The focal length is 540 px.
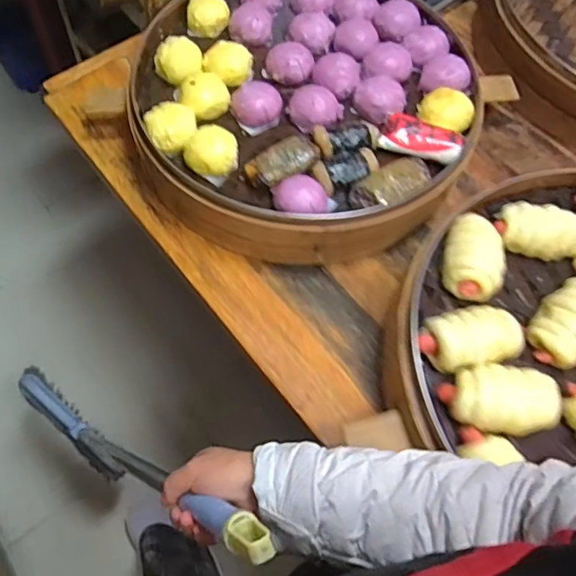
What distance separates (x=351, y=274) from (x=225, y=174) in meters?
0.219

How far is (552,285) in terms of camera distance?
0.698 m

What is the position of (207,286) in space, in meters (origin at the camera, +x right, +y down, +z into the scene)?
(-0.110, -0.002, 0.726)

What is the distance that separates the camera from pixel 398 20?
83.7cm

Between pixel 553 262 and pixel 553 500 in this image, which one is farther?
pixel 553 262

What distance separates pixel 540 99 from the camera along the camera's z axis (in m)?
0.903

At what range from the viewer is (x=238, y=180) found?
72.1cm

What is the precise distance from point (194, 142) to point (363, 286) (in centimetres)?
29.9

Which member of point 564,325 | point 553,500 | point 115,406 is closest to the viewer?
point 553,500

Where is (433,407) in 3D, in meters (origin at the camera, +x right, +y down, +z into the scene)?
(0.144, 0.119, 0.580)

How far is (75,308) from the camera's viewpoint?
1760mm

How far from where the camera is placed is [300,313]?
72.4cm

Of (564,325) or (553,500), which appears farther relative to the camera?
(564,325)

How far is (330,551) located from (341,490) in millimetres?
45

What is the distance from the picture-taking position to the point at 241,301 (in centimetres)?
71.1

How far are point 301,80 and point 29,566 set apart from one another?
1281 millimetres

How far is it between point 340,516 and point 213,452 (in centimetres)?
12.5

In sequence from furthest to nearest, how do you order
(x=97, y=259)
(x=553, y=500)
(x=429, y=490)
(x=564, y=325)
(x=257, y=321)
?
(x=97, y=259) > (x=257, y=321) > (x=564, y=325) > (x=429, y=490) > (x=553, y=500)

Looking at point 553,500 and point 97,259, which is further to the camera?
point 97,259

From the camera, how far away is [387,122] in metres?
0.754

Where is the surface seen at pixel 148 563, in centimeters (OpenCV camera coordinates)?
(-26.5, 51.2, 104.1)

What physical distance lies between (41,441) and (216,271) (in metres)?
0.978

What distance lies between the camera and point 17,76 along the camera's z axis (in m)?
1.995
